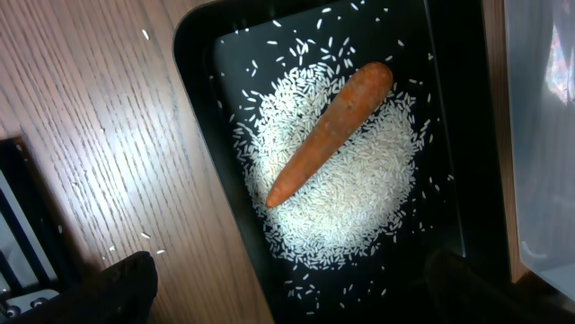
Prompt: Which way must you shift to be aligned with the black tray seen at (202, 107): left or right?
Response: left

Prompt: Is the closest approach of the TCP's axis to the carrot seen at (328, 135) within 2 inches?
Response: yep

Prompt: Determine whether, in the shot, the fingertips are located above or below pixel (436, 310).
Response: above

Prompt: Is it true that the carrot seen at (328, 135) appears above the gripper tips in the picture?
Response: yep

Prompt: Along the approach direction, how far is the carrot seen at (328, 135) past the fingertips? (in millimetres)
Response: approximately 119 millimetres

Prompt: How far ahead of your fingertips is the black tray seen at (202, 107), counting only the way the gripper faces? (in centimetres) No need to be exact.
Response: approximately 12 centimetres

